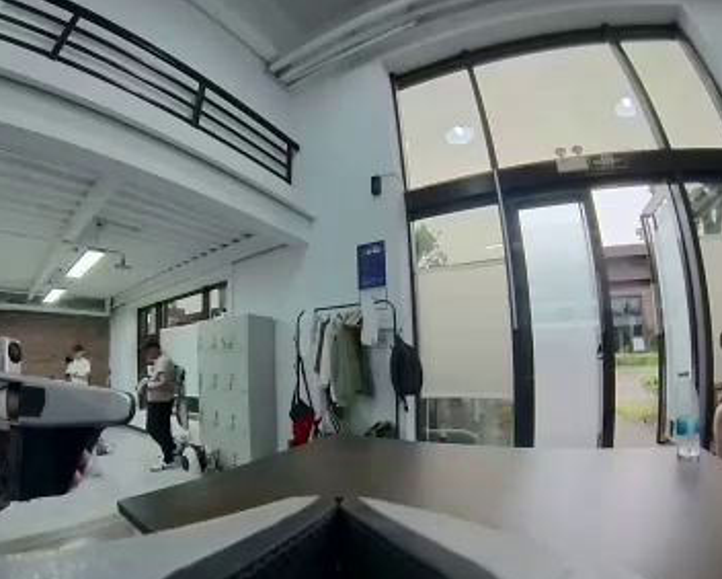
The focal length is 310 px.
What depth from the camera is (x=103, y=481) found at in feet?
7.554

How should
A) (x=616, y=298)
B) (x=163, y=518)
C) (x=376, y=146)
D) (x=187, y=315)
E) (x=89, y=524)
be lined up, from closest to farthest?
(x=163, y=518) → (x=89, y=524) → (x=616, y=298) → (x=376, y=146) → (x=187, y=315)

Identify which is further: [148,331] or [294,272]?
[148,331]

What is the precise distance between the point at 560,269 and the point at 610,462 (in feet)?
7.379

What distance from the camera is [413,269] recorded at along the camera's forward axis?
303.0cm

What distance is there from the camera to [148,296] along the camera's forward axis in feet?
15.657

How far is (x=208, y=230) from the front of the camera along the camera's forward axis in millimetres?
3362

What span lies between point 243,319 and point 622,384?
360.6 cm

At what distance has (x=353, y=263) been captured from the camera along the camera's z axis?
302.4 cm

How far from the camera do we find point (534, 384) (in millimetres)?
2372

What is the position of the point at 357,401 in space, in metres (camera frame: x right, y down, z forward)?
(-0.022, 1.022, 2.722)

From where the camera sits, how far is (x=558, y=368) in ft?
7.593

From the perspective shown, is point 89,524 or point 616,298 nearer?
point 89,524

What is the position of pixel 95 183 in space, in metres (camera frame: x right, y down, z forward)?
(-2.195, -0.982, 2.110)

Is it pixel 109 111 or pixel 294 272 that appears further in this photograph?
pixel 294 272

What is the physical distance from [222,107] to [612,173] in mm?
3517

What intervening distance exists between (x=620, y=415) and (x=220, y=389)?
3885mm

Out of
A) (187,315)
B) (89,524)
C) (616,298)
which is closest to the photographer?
(89,524)

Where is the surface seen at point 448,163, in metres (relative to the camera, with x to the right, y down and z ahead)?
(0.879, -1.289, 3.085)

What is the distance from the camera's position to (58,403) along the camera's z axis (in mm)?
141

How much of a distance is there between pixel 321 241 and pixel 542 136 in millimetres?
2410

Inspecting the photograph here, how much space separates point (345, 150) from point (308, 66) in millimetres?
1364

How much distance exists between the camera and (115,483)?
230.6 centimetres
